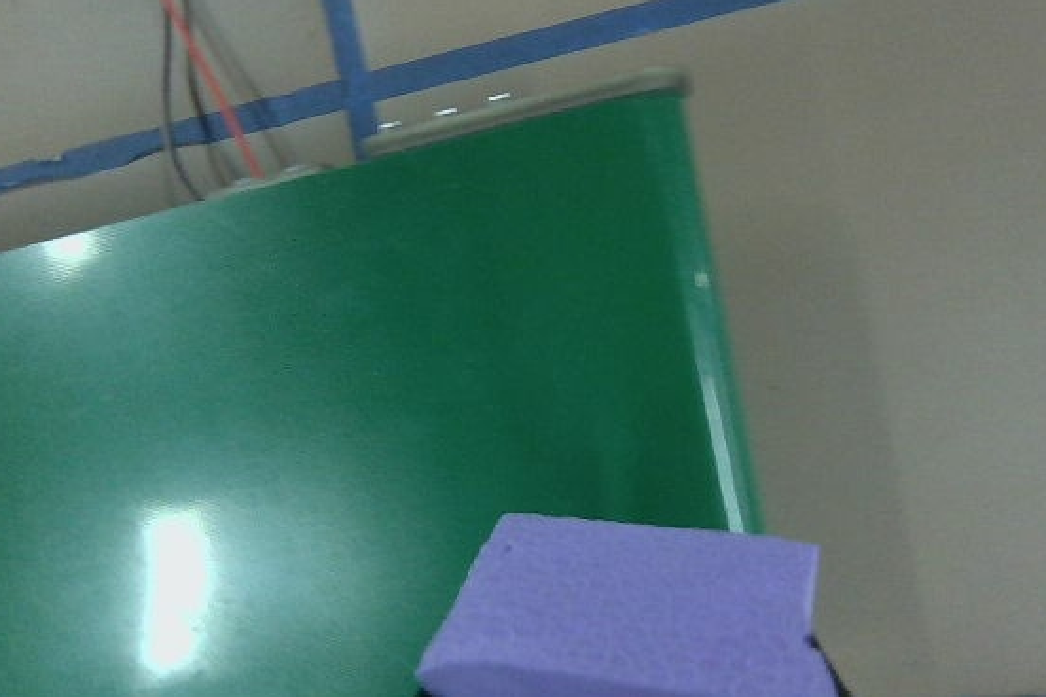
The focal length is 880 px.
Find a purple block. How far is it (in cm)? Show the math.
Location: (626, 667)
Edge pixels: (421, 664), (823, 664)
Size in the image = 823 - 421 = 402 px
Real size: about 5.9 cm
Depth = focal length * real size / size in the image = 880 * 5.9 / 402 = 12.9 cm
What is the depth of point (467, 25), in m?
0.30
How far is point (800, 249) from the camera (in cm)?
29.0
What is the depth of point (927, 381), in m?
0.29
